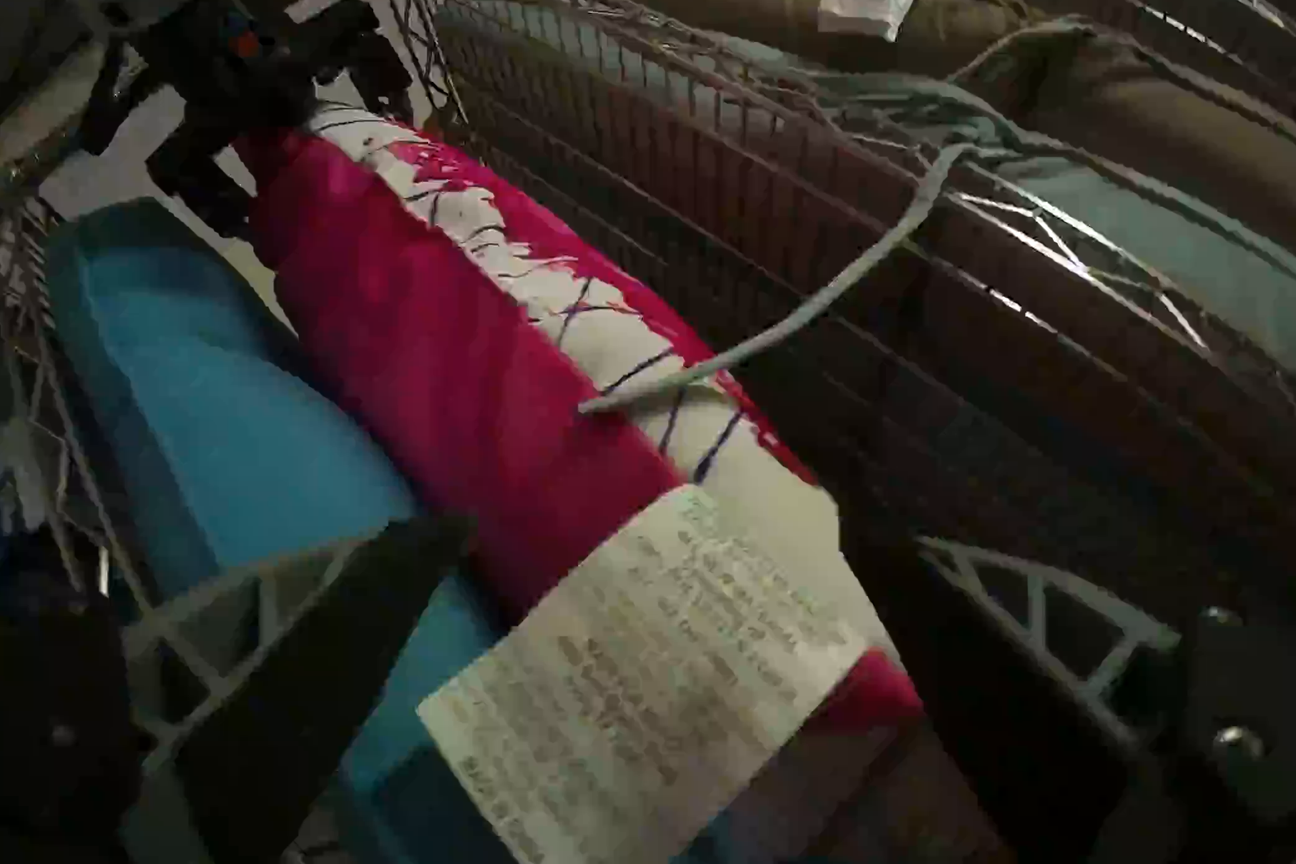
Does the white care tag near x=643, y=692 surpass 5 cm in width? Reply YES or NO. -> YES
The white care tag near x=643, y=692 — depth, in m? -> 0.138 m
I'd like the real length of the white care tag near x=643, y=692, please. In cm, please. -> 9.2 cm
